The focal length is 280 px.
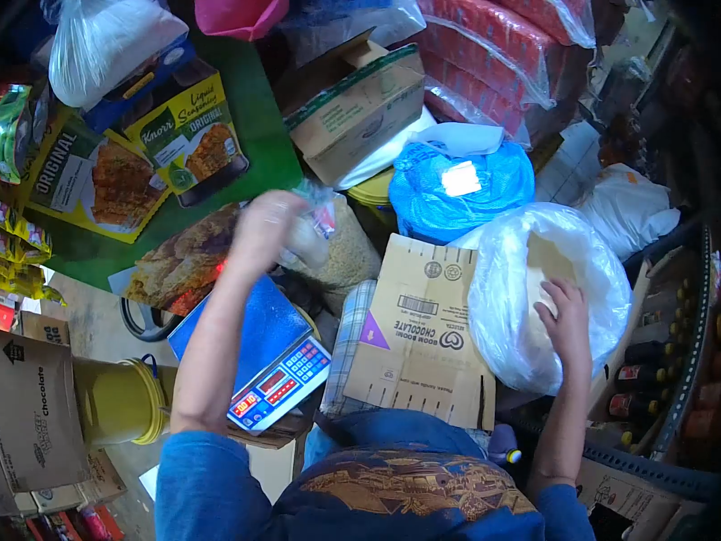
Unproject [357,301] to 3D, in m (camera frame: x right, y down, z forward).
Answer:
(-0.006, 0.060, 0.528)

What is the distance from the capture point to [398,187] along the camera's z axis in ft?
1.823

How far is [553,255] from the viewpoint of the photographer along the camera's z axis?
48.5 centimetres

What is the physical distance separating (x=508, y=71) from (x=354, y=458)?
0.715 meters

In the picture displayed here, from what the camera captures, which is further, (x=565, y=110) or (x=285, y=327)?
(x=565, y=110)

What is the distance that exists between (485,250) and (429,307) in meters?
0.149

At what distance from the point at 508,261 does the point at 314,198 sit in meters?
0.441

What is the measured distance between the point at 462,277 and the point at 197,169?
50.2 centimetres

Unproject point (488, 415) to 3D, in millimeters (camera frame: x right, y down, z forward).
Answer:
(226, 248, 398)

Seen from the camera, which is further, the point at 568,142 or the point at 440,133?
the point at 568,142

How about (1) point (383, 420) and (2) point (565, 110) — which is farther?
(2) point (565, 110)

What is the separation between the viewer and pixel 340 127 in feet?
1.634

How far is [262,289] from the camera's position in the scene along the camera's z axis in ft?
1.858

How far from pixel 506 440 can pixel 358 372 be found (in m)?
0.531

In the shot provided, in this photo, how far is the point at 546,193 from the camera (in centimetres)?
106.2

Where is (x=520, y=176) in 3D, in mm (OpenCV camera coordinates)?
(378, -222, 551)

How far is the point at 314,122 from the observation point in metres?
0.464

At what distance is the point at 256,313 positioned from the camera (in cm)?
54.7

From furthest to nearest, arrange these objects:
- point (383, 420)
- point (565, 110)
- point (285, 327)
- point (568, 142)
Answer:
point (568, 142) > point (565, 110) > point (285, 327) > point (383, 420)

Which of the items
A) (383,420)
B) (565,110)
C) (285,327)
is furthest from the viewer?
(565,110)

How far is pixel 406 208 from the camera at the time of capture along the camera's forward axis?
0.563m

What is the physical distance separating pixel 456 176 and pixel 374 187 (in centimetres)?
25.3

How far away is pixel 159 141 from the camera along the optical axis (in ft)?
0.897
